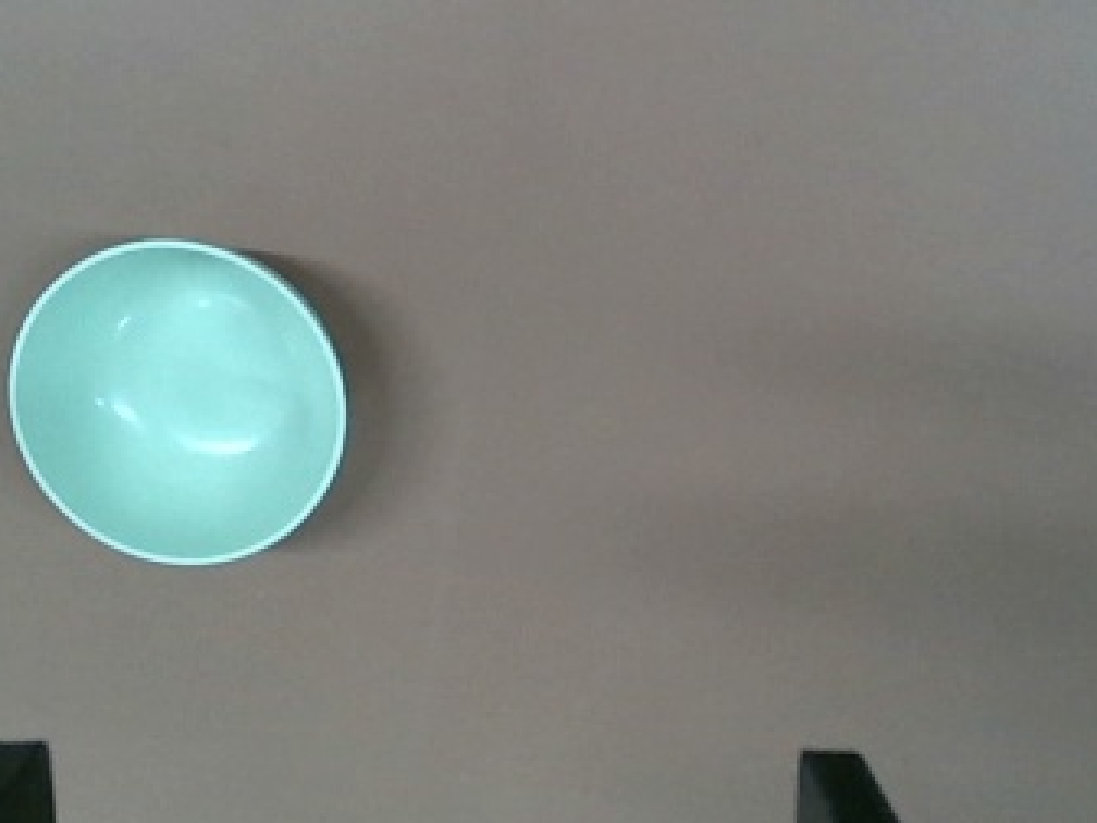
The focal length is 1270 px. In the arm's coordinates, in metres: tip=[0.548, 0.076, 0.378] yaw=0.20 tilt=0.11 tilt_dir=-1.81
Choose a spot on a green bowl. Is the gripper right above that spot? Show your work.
Green bowl: pixel (174, 377)
Where the gripper would land: (528, 266)
Error right in the picture ≈ -0.155 m
Error up in the picture ≈ -0.047 m
Picture right, in the arm's axes = (cos(yaw), sin(yaw)) = (cos(0.20), sin(0.20)) = (0.980, 0.199)
Picture up, in the arm's axes = (-sin(yaw), cos(yaw)) = (-0.199, 0.980)
Move = error right × picture right + error up × picture up = -0.155 × (0.980, 0.199) + (-0.047) × (-0.199, 0.980) = (-0.143, -0.077) m
Goal = tip + move = (0.548, 0.076) + (-0.143, -0.077) = (0.405, -0.001) m
Distance to move = √((-0.143)² + (-0.077)²) = 0.162 m
Lined up (within 0.02 m)? 0.162 ≥ 0.02, so no
